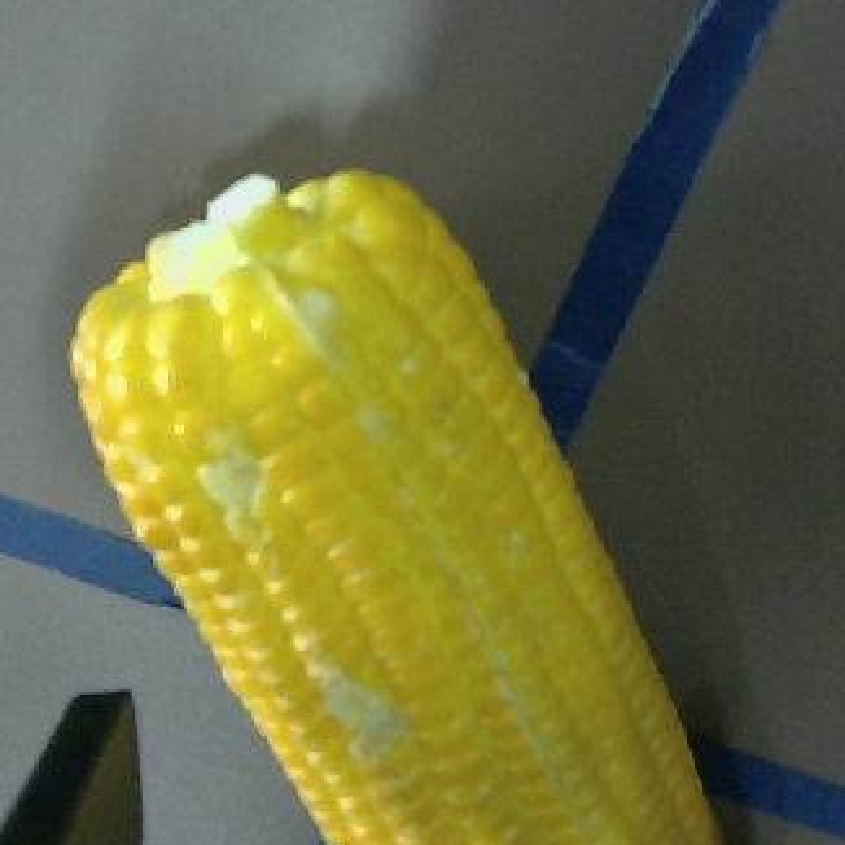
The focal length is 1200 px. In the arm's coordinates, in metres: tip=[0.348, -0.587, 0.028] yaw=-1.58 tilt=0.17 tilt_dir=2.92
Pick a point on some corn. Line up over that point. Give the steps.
Corn: pixel (395, 563)
Spot straight below the gripper: (494, 713)
Gap right in the picture ≈ -0.011 m
Gap up in the picture ≈ 0.033 m
Picture right, in the arm's axes = (cos(yaw), sin(yaw)) = (cos(-1.58), sin(-1.58)) = (-0.009, -1.000)
Picture up, in the arm's axes = (-sin(yaw), cos(yaw)) = (1.000, -0.009)
Move = gap right × picture right + gap up × picture up = -0.011 × (-0.009, -1.000) + 0.033 × (1.000, -0.009) = (0.033, 0.011) m
Target = tip + move = (0.348, -0.587) + (0.033, 0.011) = (0.381, -0.576) m
Distance to move = √(0.033² + 0.011²) = 0.035 m
Lined up to begin with (within 0.02 m)? 0.035 ≥ 0.02, so no
